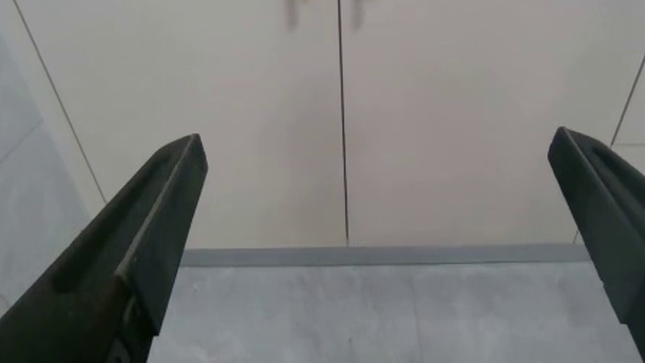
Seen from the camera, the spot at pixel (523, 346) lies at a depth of 82.5cm.
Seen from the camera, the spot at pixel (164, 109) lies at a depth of 68.6cm.
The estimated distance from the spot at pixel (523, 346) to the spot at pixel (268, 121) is 60.0cm.
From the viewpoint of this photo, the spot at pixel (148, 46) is 62.3cm away.
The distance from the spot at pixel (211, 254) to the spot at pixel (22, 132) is 43.5cm.
